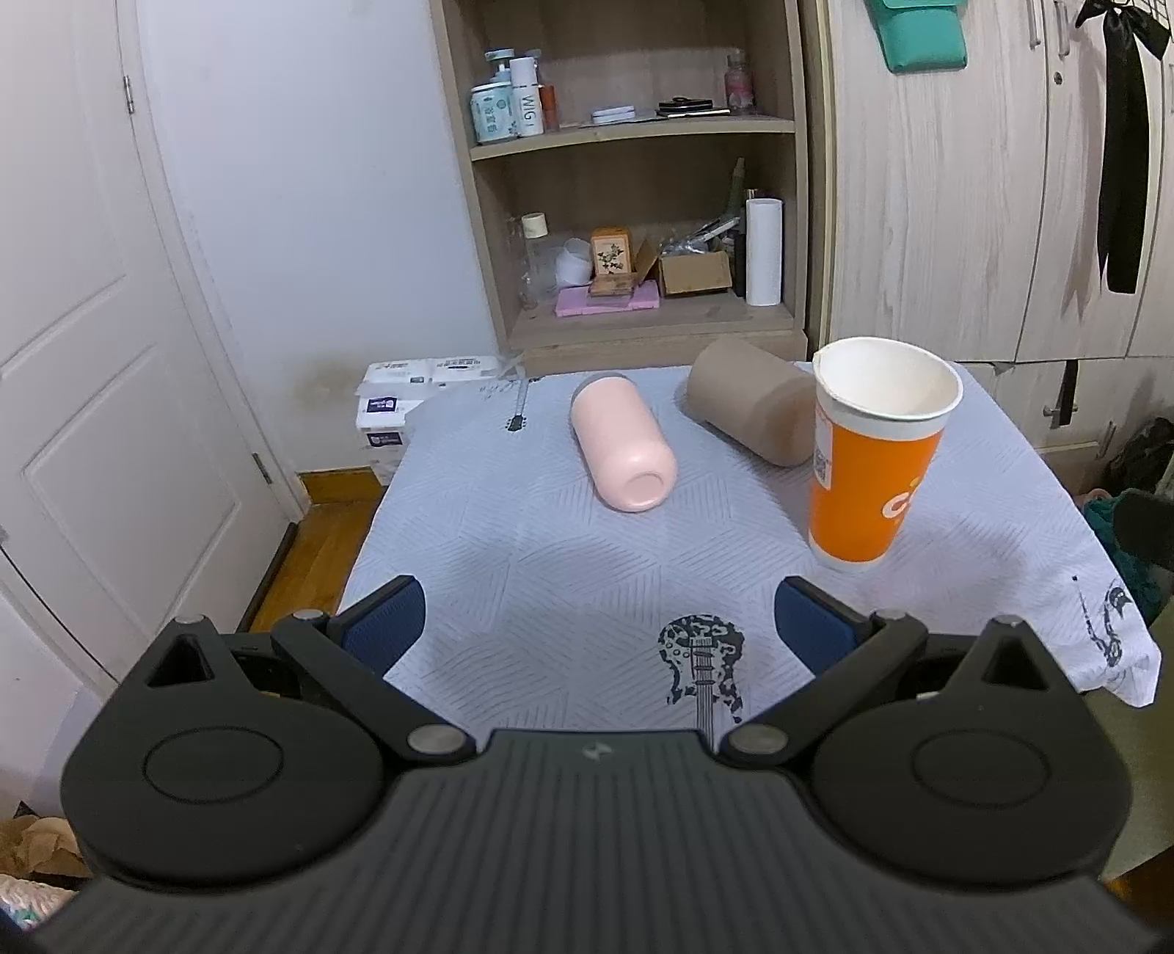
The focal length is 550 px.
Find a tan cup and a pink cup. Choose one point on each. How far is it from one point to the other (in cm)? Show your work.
Tan cup: pixel (748, 410), depth ≈ 40.5 cm
Pink cup: pixel (623, 448), depth ≈ 37.7 cm
Gap in the image plane ≈ 10.2 cm
Depth gap = 40.5 - 37.7 = 2.8 cm
Total distance = √(gap in the image plane² + depth gap²) = √(10.2² + 2.8²) = 10.6 cm
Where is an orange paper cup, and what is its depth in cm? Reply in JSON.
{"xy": [872, 462], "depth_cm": 26.5}
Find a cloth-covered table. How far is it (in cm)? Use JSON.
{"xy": [556, 578], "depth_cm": 36.1}
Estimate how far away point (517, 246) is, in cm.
91.1
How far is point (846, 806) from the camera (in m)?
0.045
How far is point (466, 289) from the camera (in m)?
1.168
